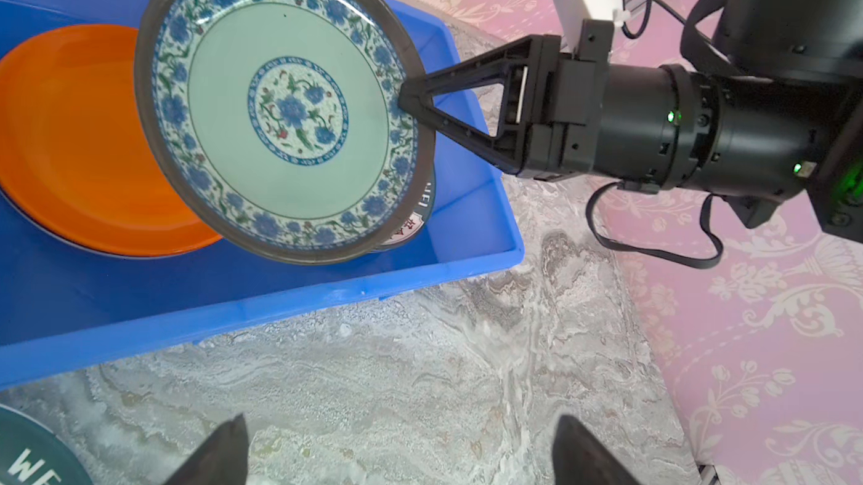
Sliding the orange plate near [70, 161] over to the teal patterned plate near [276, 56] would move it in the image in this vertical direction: up.
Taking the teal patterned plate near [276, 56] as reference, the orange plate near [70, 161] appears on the left side in the photo.
